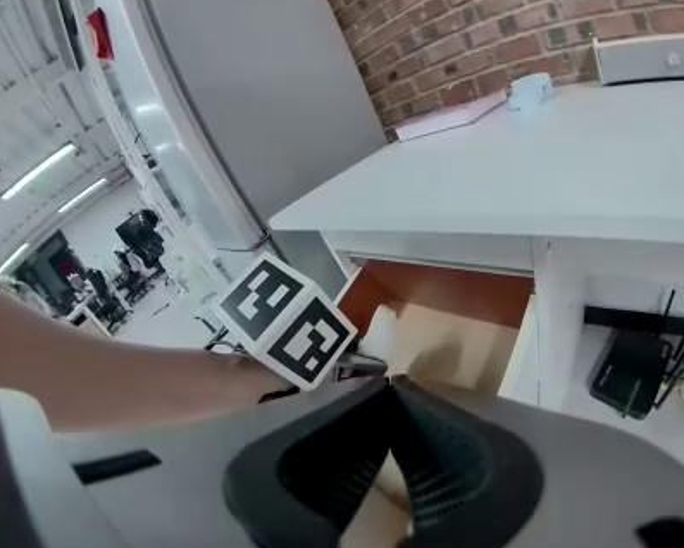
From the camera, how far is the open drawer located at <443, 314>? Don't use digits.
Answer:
Three hundred ninety-five millimetres
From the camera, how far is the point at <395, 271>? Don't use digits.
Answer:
Three hundred seventy-seven millimetres
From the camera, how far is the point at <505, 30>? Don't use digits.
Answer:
Three hundred seventy-two millimetres
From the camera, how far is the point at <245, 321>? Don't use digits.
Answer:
One hundred eighty-seven millimetres
